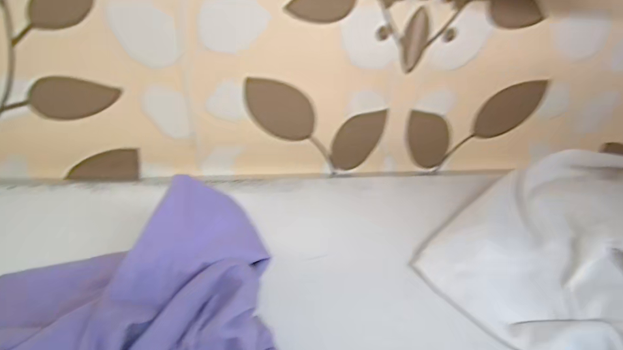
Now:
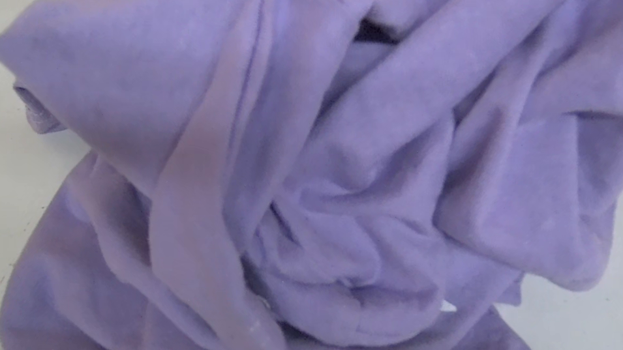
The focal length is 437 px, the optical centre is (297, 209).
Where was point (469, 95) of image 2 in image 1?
[179, 338]
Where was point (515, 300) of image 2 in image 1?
out of view
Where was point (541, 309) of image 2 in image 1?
out of view
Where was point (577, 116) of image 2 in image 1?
[218, 339]
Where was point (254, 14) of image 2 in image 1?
[88, 332]
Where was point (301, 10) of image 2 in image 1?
[105, 328]
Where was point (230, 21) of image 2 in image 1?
[80, 335]
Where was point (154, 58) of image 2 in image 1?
out of view
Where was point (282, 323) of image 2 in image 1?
out of view
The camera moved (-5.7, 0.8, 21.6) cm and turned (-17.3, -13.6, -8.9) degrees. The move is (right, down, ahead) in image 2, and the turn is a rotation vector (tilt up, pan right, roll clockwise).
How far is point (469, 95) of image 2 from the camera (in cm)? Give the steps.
Same point in image 1: (179, 338)
Lens distortion: small, but non-square pixels can throw off triangulation
Estimated depth ≈ 11.6 cm
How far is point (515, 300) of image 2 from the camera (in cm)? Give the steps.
Same point in image 1: out of view, so can't triangulate
Estimated depth ≈ 16.1 cm
